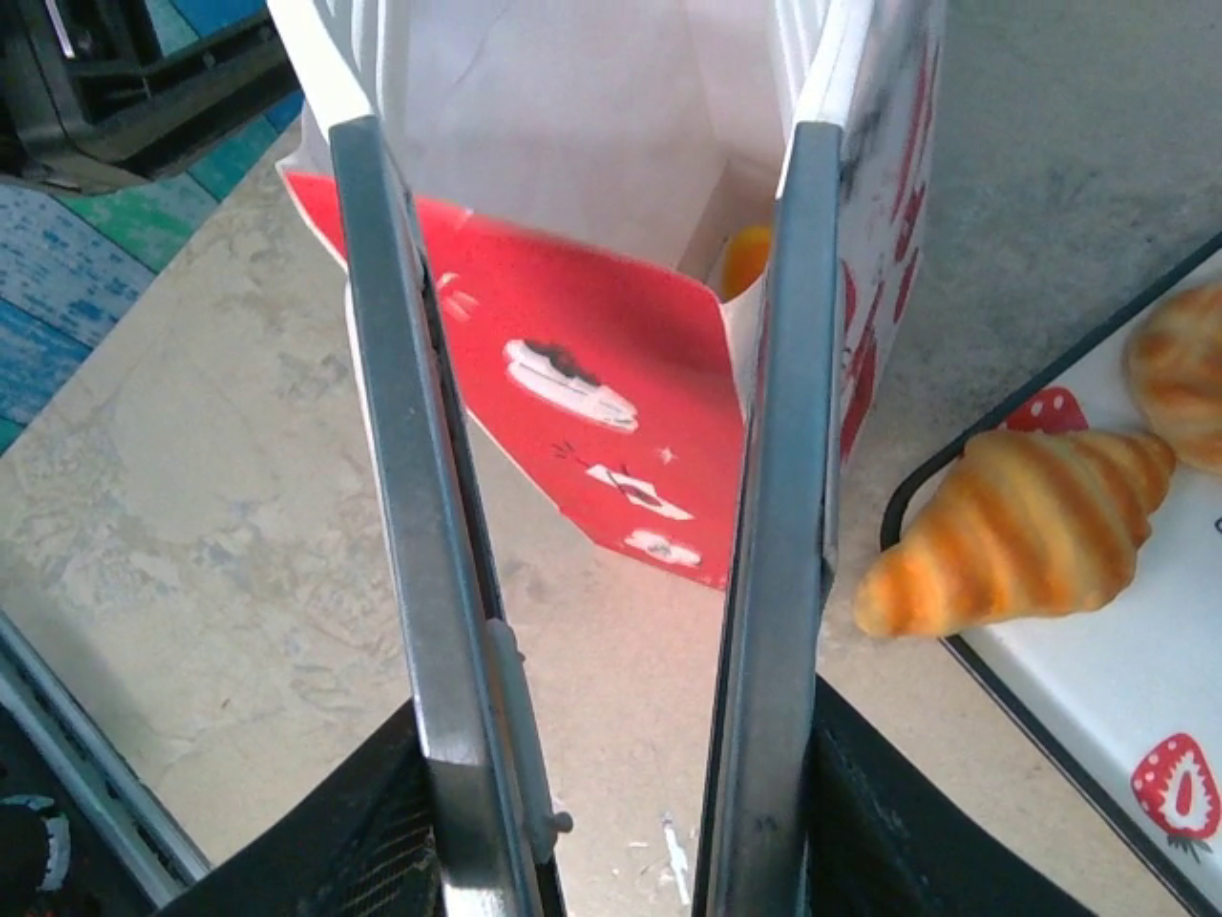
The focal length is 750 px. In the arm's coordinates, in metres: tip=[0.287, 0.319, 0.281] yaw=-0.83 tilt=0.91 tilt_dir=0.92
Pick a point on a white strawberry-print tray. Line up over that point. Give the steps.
White strawberry-print tray: at (1114, 688)
Spot straight below the gripper: (762, 757)
Gap right in the image: about 0.148 m
Gap up in the image: about 0.024 m
Image right, in the arm's axes = (cos(yaw), sin(yaw)) = (cos(-0.83), sin(-0.83)) = (0.675, -0.738)
Image up, in the arm's axes = (-sin(yaw), cos(yaw)) = (0.738, 0.675)
Move = gap right * image right + gap up * image up = 0.148 * (0.675, -0.738) + 0.024 * (0.738, 0.675) = (0.118, -0.093) m
New position = tip + move = (0.287, 0.319) + (0.118, -0.093) = (0.405, 0.226) m
Distance to move = sqrt(0.118^2 + (-0.093)^2) = 0.150 m
Lined up already (within 0.02 m)? 0.150 >= 0.02, so no
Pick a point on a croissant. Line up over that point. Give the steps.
Croissant: at (1033, 530)
Spot straight below the gripper: (762, 757)
Gap right in the image: about 0.117 m
Gap up in the image: about 0.080 m
Image right, in the arm's axes = (cos(yaw), sin(yaw)) = (cos(-0.83), sin(-0.83)) = (0.675, -0.738)
Image up, in the arm's axes = (-sin(yaw), cos(yaw)) = (0.738, 0.675)
Move = gap right * image right + gap up * image up = 0.117 * (0.675, -0.738) + 0.080 * (0.738, 0.675) = (0.138, -0.032) m
New position = tip + move = (0.287, 0.319) + (0.138, -0.032) = (0.425, 0.287) m
Distance to move = sqrt(0.138^2 + (-0.032)^2) = 0.142 m
Lined up already (within 0.02 m)? 0.142 >= 0.02, so no
